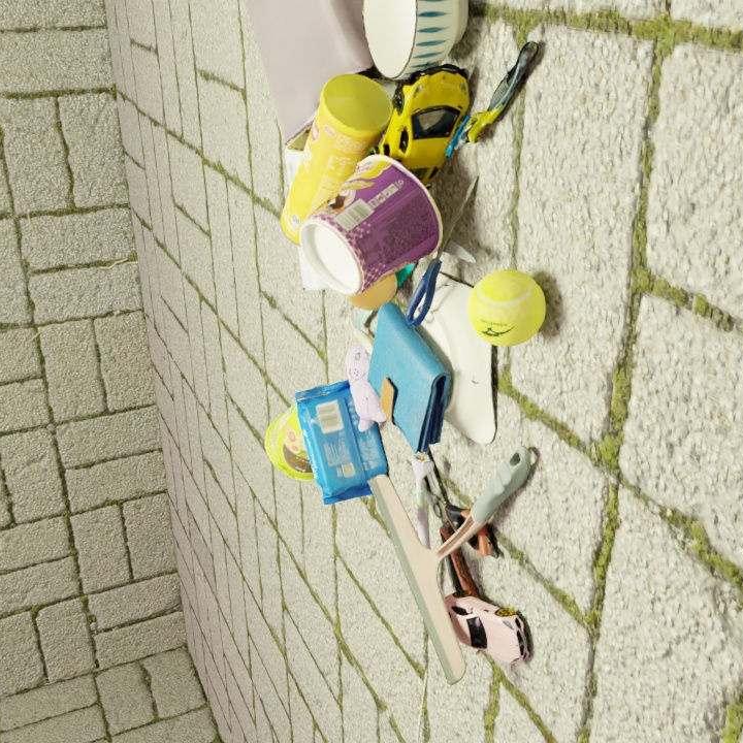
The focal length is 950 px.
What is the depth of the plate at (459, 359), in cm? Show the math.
Edges: (438, 275), (490, 443)
True size parallel to the image plane ≈ 18.0 cm
Size in the image = √((490 - 438)² + (443 - 275)²) = 176 px
Depth = focal length × true size / size in the image = 950 × 18.0 / 176 = 97.2 cm
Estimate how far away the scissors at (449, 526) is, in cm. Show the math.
Edges: (414, 454), (490, 604)
True size parallel to the image plane ≈ 18.8 cm
Size in the image = √((490 - 414)² + (604 - 454)²) = 168 px
Depth = focal length × true size / size in the image = 950 × 18.8 / 168 = 106.3 cm
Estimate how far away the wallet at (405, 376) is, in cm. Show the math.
Edges: (390, 302), (424, 452)
True size parallel to the image plane ≈ 15.9 cm
Size in the image = √((424 - 390)² + (452 - 302)²) = 154 px
Depth = focal length × true size / size in the image = 950 × 15.9 / 154 = 98.1 cm
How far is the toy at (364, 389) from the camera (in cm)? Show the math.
Edges: (356, 343), (373, 424)
True size parallel to the image plane ≈ 10.4 cm
Size in the image = √((373 - 356)² + (424 - 343)²) = 83 px
Depth = focal length × true size / size in the image = 950 × 10.4 / 83 = 119.0 cm
